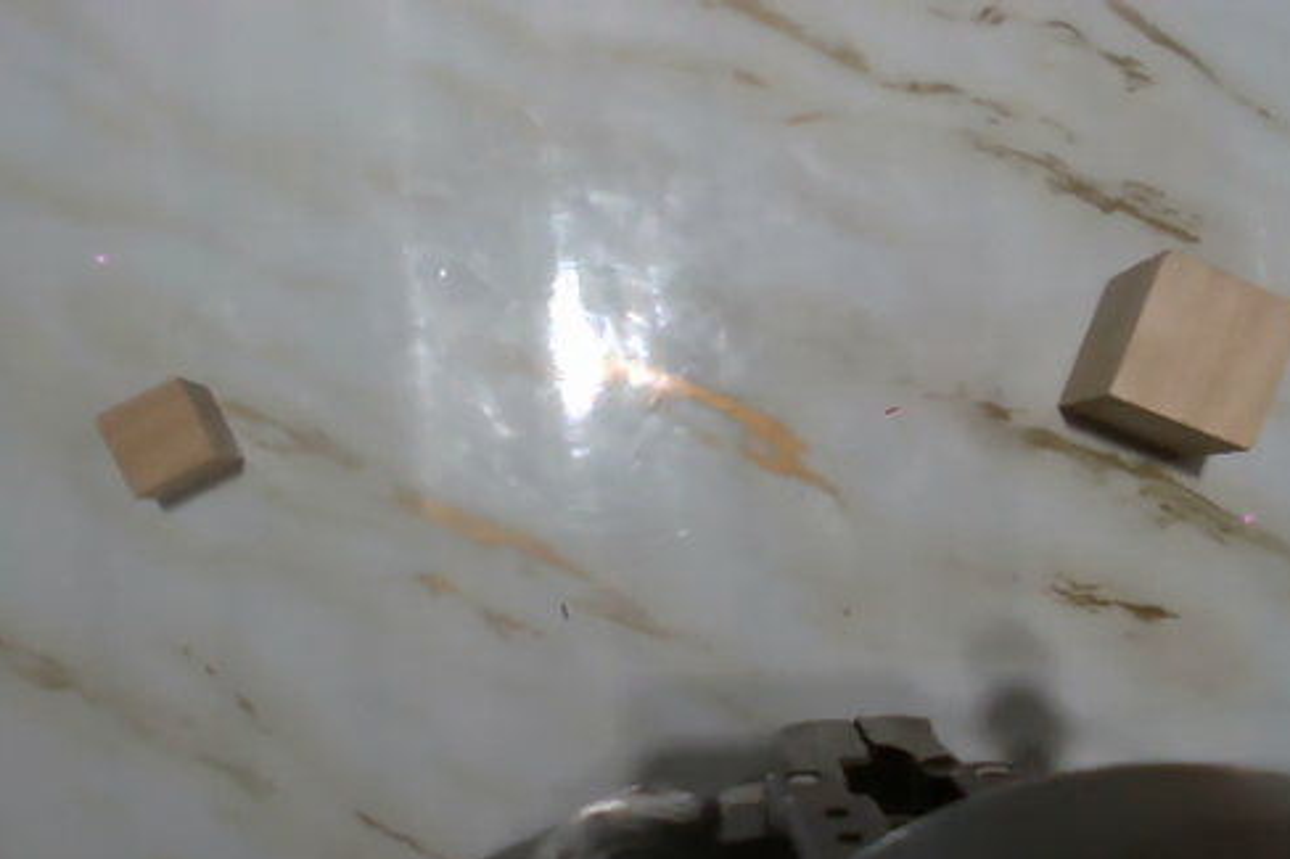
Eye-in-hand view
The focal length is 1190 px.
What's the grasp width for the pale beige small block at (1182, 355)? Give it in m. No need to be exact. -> 0.06m
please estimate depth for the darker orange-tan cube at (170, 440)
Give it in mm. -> 391mm
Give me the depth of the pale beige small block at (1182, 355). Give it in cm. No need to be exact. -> 38cm
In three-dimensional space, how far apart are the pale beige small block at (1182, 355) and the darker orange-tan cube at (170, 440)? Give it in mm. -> 326mm
